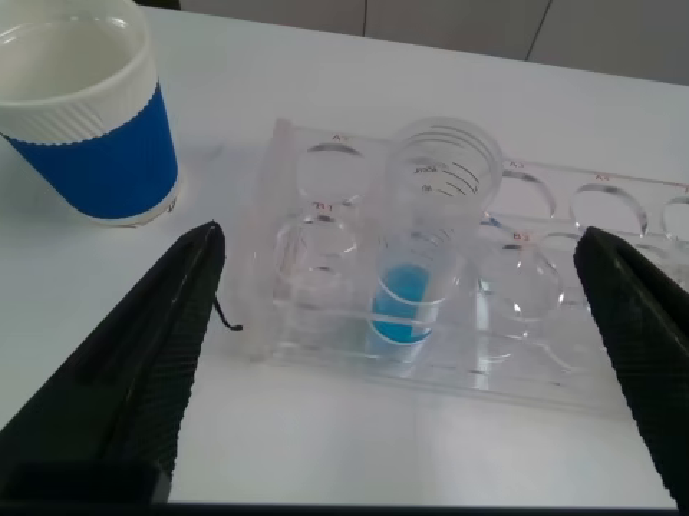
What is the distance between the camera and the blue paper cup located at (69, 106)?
170 millimeters
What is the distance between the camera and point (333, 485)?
185 millimeters
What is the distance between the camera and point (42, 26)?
195 millimeters
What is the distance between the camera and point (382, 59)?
319 millimeters
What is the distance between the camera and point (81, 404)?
71 millimeters
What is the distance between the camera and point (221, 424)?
195 millimeters
